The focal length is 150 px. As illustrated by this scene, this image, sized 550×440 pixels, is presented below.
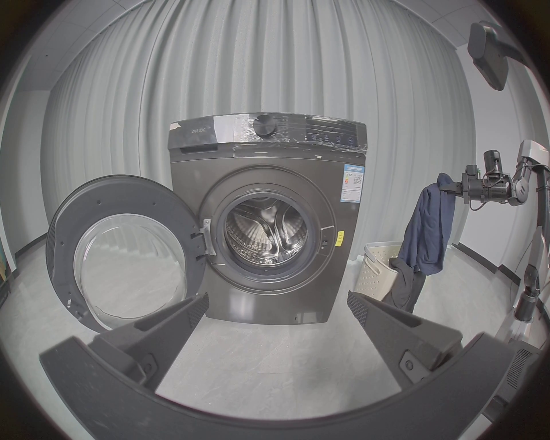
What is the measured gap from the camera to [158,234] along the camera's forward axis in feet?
1.047

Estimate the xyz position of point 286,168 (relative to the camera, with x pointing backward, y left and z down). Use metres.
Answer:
(-0.389, -0.032, -0.138)

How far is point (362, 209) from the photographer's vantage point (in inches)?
38.62

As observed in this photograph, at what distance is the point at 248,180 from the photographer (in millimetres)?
411

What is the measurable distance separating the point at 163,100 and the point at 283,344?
1569mm

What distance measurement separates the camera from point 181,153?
1.223 ft

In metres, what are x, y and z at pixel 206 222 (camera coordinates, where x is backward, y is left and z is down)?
(-0.453, 0.219, 0.009)

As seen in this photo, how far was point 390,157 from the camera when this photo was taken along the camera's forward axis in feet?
2.783

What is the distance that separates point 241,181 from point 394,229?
1.281 meters

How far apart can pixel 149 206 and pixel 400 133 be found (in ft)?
4.956

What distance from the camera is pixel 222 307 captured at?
57.7cm

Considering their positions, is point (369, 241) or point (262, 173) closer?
point (262, 173)

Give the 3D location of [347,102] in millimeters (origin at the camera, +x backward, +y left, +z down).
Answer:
(-729, -466, -743)

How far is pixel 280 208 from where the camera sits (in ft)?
2.361

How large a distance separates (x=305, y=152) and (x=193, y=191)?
345 mm

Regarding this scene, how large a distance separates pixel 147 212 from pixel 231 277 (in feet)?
1.184

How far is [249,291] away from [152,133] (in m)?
1.181

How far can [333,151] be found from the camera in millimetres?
366

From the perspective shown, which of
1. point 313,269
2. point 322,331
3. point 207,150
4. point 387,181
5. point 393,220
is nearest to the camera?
point 207,150

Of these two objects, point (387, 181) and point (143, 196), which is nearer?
point (143, 196)

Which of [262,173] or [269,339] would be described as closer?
[262,173]

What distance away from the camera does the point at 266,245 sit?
0.792 m

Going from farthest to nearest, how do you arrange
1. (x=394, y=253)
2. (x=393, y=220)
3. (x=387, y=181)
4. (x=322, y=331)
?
(x=393, y=220), (x=387, y=181), (x=394, y=253), (x=322, y=331)
